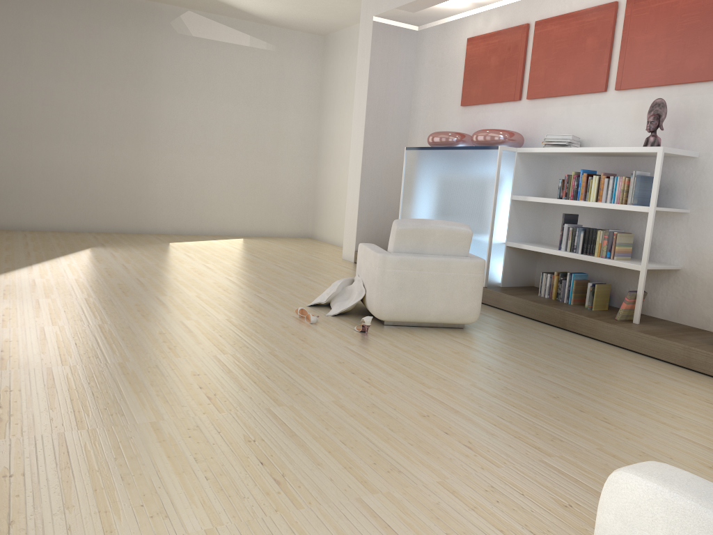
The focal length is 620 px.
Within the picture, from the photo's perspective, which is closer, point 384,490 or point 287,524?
point 287,524

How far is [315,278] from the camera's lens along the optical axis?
272 inches

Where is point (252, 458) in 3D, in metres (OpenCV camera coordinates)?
(-0.41, 0.76, 2.44)

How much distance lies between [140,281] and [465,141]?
12.5ft

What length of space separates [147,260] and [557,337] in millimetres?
4672

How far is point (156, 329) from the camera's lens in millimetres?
4236

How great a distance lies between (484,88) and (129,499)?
6.21 metres

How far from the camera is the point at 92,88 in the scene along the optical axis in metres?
9.27

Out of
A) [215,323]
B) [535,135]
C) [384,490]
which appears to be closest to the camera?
[384,490]

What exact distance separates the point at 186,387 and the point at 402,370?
1298mm

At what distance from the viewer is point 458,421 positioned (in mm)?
3012

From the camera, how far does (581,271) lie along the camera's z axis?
19.6 feet

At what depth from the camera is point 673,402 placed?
3.55 m

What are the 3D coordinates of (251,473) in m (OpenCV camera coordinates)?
(-0.39, 0.77, 2.32)

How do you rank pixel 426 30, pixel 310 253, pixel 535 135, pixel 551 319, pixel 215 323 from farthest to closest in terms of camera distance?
pixel 310 253 → pixel 426 30 → pixel 535 135 → pixel 551 319 → pixel 215 323

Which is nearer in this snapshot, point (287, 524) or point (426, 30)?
point (287, 524)

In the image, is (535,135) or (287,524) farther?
(535,135)

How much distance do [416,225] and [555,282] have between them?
1744 mm

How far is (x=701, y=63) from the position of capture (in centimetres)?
490

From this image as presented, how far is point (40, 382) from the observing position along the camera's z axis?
3078mm

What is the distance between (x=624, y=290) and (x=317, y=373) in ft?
10.9

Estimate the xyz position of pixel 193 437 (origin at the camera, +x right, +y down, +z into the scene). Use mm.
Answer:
(-682, 714, 2591)

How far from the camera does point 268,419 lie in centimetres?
284
